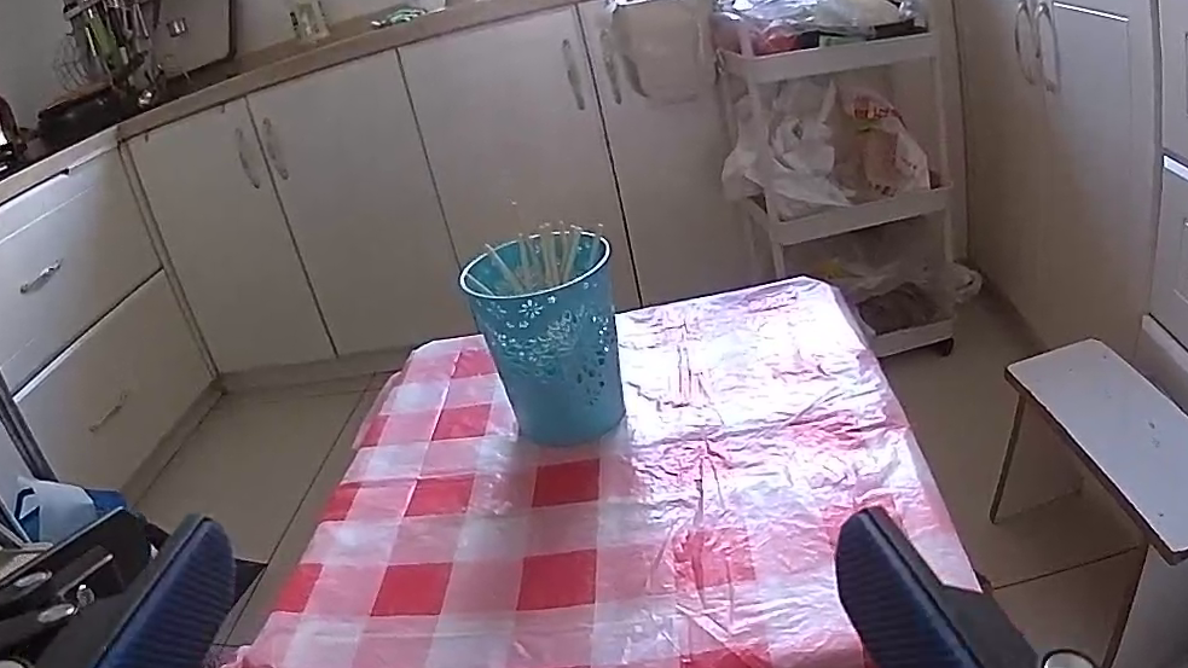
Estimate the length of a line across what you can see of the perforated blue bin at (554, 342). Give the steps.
Physical size ≈ 10.5 cm
Edge pixels: (493, 356), (614, 332)
Apparent size = √((614 − 493)² + (356 − 332)²) = 123 px
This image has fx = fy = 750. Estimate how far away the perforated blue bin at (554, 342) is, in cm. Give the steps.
Distance = focal length × physical size ÷ apparent size = 750 × 10.5 ÷ 123 = 64.0 cm
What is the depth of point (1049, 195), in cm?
100.3
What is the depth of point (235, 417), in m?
1.789
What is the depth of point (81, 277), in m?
1.428
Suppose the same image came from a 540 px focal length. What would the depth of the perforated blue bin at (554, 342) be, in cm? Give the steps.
Distance = focal length × physical size ÷ apparent size = 540 × 10.5 ÷ 123 = 46.1 cm
